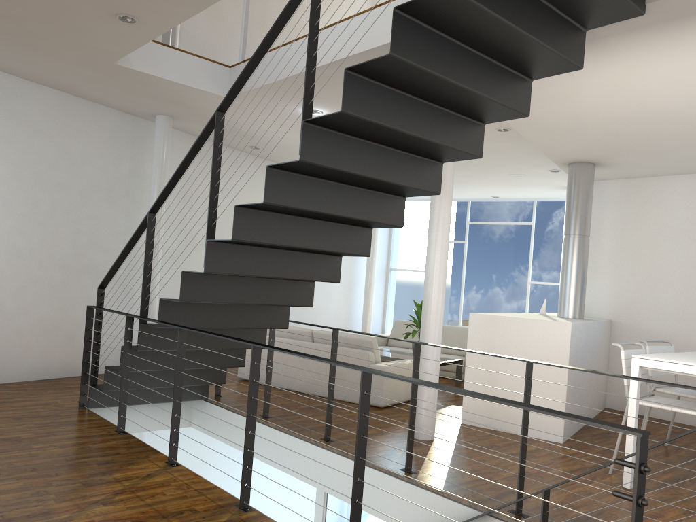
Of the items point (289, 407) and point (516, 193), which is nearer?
point (289, 407)

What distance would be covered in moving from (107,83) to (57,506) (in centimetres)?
339

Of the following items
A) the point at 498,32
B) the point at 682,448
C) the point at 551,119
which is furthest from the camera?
the point at 682,448

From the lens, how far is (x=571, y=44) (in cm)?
251

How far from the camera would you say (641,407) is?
5524 mm

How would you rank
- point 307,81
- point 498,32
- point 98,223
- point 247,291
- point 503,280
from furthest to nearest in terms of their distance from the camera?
point 503,280
point 98,223
point 247,291
point 307,81
point 498,32

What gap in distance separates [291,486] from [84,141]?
506 centimetres

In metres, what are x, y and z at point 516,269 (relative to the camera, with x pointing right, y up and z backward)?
(2.49, 0.11, -8.89)

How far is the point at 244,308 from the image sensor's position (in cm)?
380

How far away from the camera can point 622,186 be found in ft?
19.0

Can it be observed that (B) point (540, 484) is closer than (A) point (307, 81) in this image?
No

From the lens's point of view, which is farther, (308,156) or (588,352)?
(588,352)

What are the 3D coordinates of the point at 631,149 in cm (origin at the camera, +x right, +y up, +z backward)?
(220, 98, -467)

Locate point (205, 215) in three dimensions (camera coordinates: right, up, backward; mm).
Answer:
(-1529, 662, -6469)

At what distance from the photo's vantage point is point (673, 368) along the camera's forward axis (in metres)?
3.12

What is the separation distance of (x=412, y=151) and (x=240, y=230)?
92 cm

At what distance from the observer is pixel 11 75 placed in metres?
4.66

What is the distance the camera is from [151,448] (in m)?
3.33

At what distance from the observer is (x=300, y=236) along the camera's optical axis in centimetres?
315

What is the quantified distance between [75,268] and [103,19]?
244cm

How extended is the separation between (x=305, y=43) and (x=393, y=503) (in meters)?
2.98

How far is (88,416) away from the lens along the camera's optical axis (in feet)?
12.9

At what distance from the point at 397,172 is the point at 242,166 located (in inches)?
170
